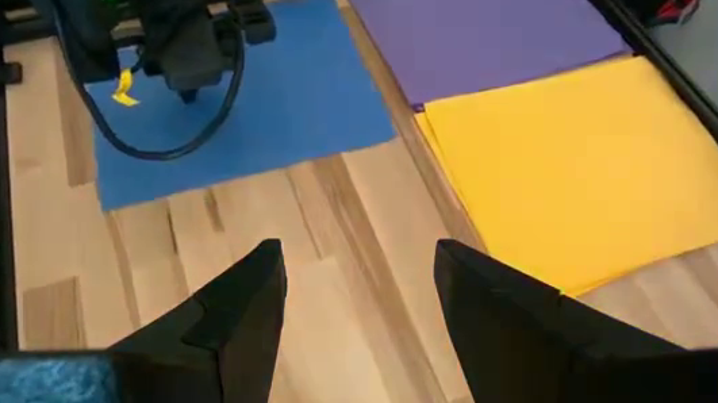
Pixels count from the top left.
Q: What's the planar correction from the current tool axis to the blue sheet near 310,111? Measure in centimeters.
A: 3.0 left and 3.8 down
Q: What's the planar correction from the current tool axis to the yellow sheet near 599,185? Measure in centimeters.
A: 27.5 right and 10.5 down
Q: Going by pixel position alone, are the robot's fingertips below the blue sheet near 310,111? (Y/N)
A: Y
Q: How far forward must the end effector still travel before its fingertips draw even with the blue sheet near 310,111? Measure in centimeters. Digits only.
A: 38.8
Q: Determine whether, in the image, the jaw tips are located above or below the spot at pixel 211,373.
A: above
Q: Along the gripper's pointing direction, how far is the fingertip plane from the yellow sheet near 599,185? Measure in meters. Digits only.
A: 0.333
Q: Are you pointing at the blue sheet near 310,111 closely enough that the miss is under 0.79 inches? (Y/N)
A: N
